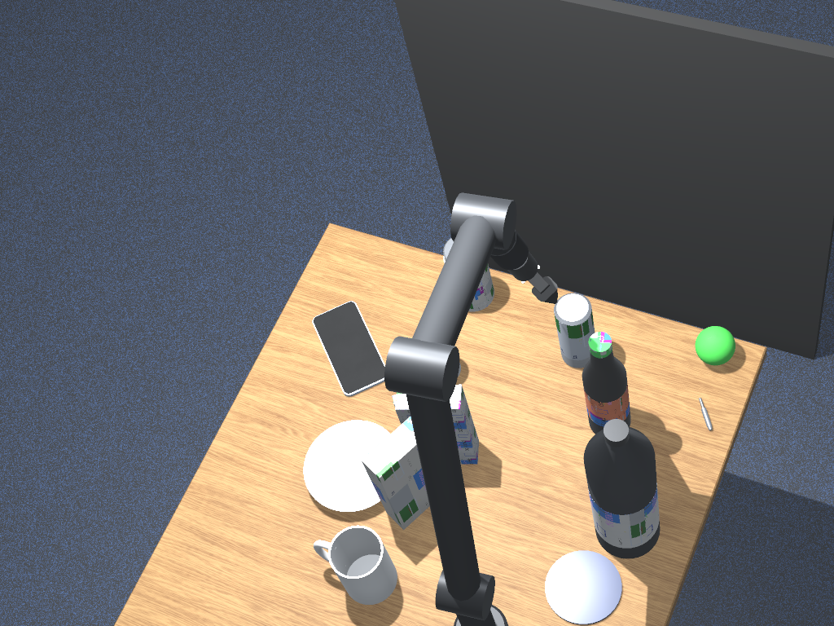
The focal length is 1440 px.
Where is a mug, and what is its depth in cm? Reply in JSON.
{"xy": [358, 560], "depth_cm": 201.2}
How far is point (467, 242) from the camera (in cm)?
154.4
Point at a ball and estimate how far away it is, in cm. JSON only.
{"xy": [715, 346], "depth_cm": 203.1}
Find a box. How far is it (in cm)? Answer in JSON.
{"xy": [398, 475], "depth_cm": 190.9}
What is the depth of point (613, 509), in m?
1.807
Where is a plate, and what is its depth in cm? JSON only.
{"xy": [343, 465], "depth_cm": 209.1}
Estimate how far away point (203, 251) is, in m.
3.138
